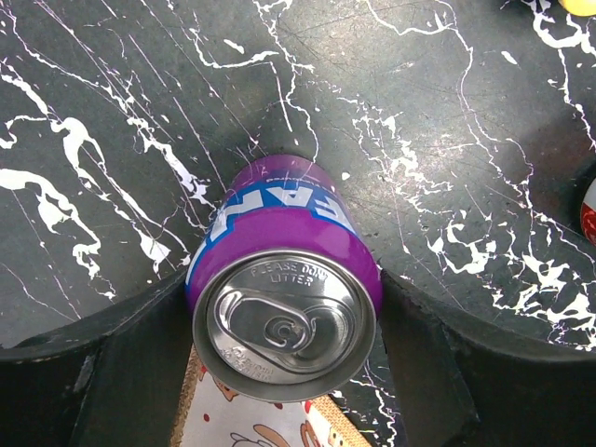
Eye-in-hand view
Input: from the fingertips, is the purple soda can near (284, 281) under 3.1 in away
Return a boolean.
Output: True
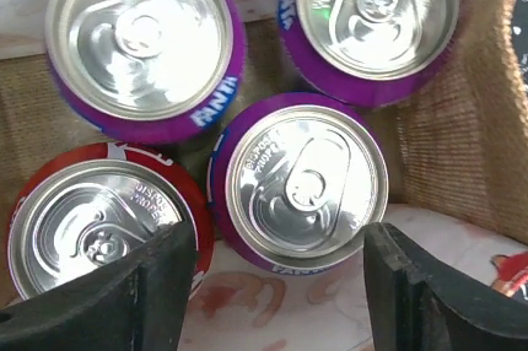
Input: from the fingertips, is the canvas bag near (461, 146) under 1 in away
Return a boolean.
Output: False
